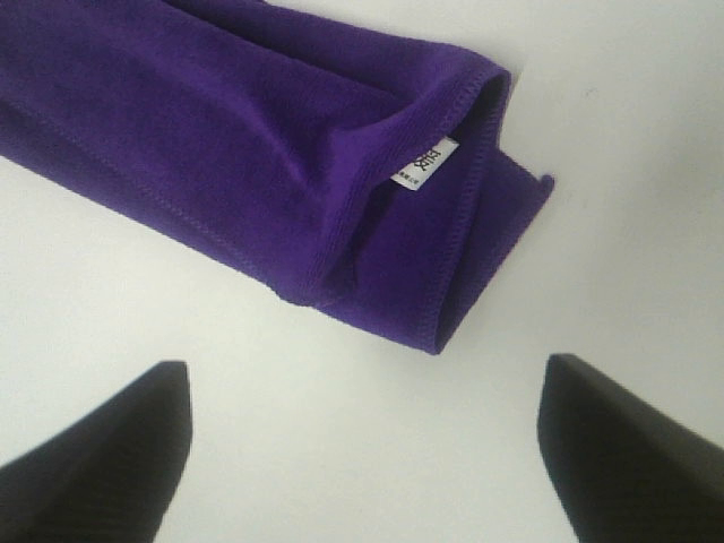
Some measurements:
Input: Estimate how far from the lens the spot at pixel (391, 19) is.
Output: 22.1 centimetres
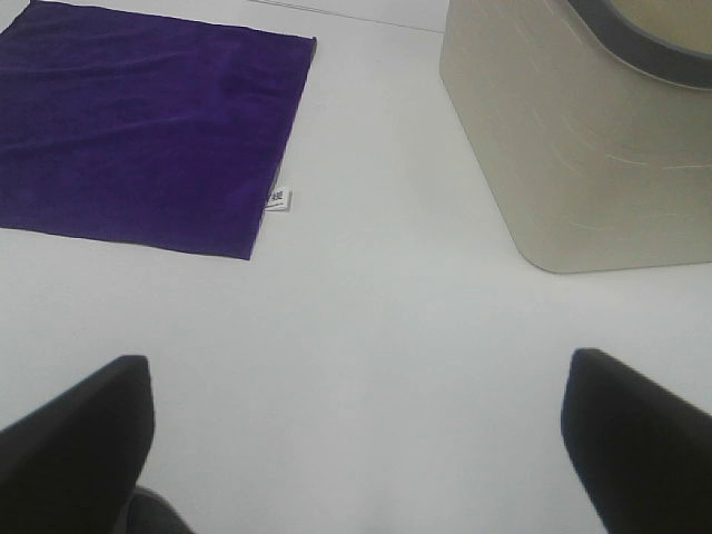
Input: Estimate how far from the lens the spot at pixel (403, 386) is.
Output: 37.1 centimetres
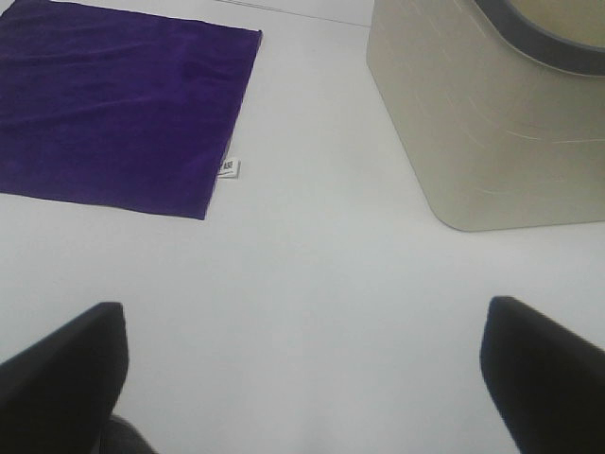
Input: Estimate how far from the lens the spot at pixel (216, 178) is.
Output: 45.5 centimetres
